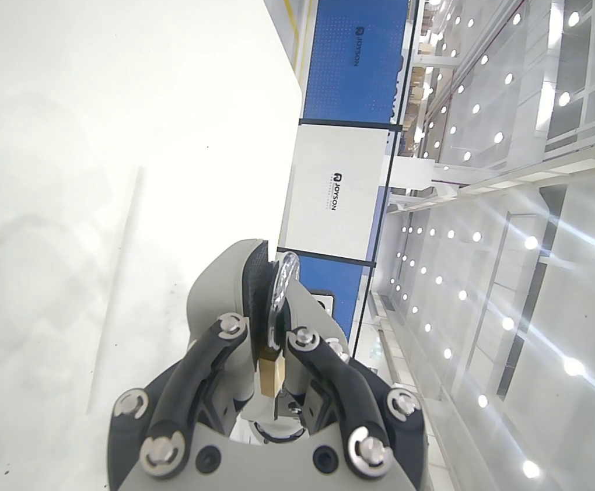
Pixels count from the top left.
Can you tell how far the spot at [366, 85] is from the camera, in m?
2.96 m
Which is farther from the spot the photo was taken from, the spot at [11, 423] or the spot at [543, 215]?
the spot at [543, 215]
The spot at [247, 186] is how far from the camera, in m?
0.42 m
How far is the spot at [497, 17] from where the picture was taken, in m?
4.76 m
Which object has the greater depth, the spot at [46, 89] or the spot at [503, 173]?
the spot at [503, 173]
